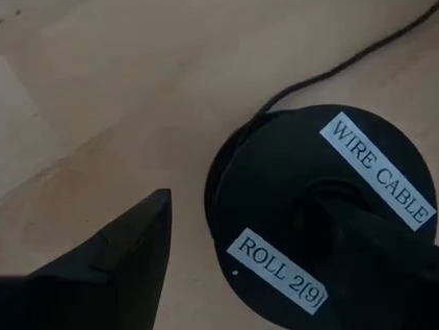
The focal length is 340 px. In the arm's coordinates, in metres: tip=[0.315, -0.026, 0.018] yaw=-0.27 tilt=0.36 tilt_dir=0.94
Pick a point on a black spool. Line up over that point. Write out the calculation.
Black spool: pixel (319, 210)
Going straight down, the gripper lands at: (238, 204)
Gap right in the image ≈ 0.018 m
Gap up in the image ≈ 0.002 m
Image right, in the arm's axes = (cos(yaw), sin(yaw)) = (cos(-0.27), sin(-0.27)) = (0.964, -0.267)
Image up, in the arm's axes = (-sin(yaw), cos(yaw)) = (0.267, 0.964)
Move = gap right · image right + gap up · image up = 0.018 · (0.964, -0.267) + 0.002 · (0.267, 0.964) = (0.018, -0.003) m
Goal = tip + move = (0.315, -0.026) + (0.018, -0.003) = (0.333, -0.029) m
Length of the move = √(0.018² + (-0.003)²) = 0.018 m
Lined up before the move (within 0.02 m)? 0.018 < 0.02, so yes
